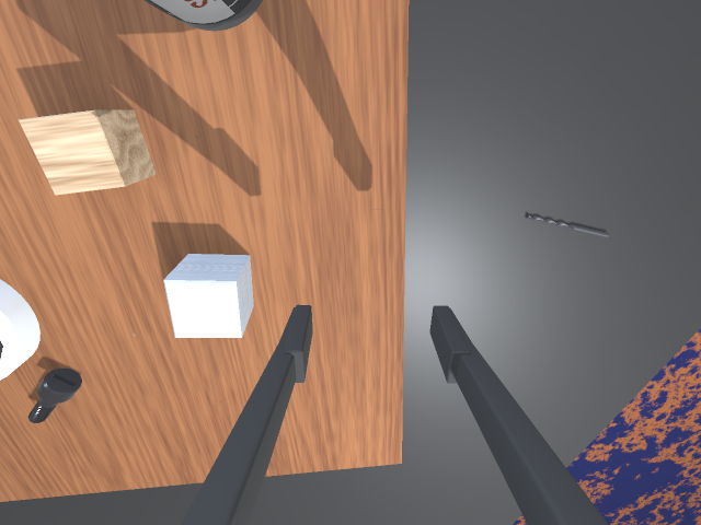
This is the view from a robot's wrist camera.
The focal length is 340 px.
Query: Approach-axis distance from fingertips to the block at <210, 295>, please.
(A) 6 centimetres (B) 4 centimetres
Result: B
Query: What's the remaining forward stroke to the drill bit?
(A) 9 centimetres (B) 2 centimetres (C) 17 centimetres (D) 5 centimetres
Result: A
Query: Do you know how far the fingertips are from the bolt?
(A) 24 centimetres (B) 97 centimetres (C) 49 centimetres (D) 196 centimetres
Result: A
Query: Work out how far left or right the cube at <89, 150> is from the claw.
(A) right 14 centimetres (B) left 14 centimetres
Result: B
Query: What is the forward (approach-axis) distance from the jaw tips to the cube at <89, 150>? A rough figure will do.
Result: 4 centimetres
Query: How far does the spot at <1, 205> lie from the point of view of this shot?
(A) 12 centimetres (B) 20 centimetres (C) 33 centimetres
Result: B
